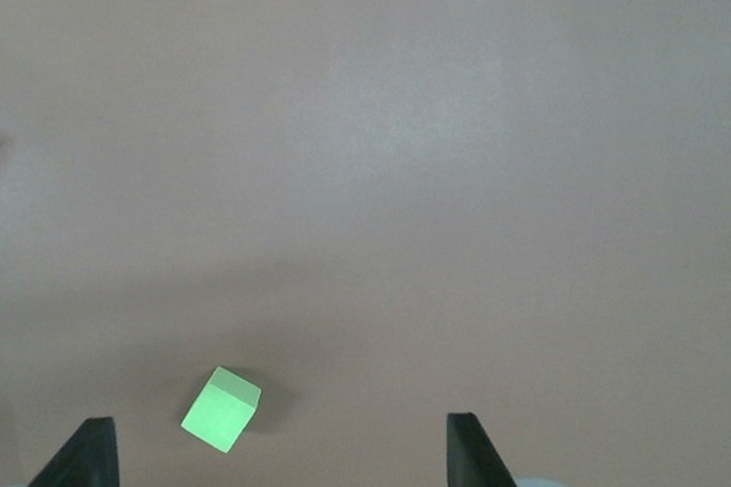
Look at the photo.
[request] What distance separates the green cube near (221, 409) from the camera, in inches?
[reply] Its depth is about 24.1 inches.
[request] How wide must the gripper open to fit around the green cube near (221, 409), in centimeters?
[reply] Around 6.3 centimeters, I'd say.
